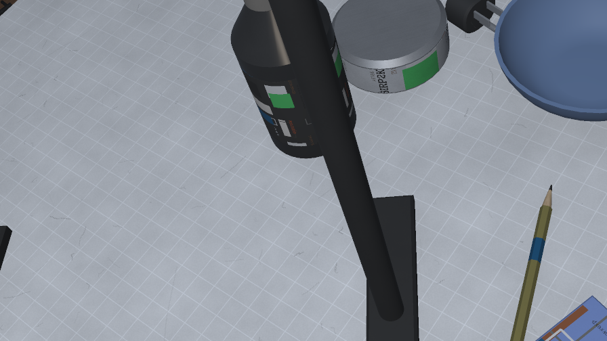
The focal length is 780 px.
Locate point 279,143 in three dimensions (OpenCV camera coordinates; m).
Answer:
(-0.017, -0.019, 0.548)

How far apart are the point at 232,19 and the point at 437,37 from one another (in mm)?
189

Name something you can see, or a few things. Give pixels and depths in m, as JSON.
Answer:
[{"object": "charger", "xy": [471, 13], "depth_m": 0.562}, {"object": "can", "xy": [391, 42], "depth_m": 0.546}]

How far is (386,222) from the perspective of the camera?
1.611ft

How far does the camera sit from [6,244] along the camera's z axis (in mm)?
561

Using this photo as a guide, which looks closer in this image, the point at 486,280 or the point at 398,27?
the point at 486,280

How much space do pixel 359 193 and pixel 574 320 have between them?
12.5cm

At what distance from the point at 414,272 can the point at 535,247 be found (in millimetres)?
74

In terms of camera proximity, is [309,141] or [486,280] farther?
[309,141]

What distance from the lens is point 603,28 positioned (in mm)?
546

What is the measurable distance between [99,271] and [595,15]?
0.39 meters

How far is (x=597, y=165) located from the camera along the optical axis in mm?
494

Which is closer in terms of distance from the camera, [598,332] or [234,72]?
[598,332]

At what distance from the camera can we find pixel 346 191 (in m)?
0.34

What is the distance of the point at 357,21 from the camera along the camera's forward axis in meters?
0.56

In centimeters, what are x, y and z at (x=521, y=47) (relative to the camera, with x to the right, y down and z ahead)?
(15.2, -8.6, 54.2)

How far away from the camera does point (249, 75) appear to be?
19.34 inches

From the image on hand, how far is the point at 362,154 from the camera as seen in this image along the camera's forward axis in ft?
1.77
